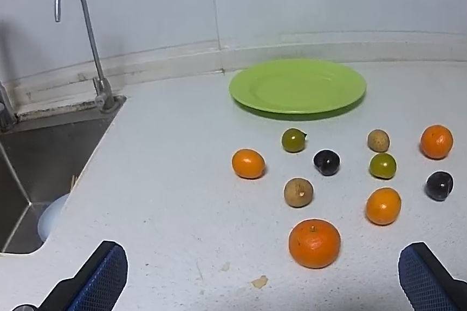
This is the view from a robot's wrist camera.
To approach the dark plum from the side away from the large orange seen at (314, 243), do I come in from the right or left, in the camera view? Right.
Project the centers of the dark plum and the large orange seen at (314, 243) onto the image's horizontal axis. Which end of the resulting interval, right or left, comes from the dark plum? Right.
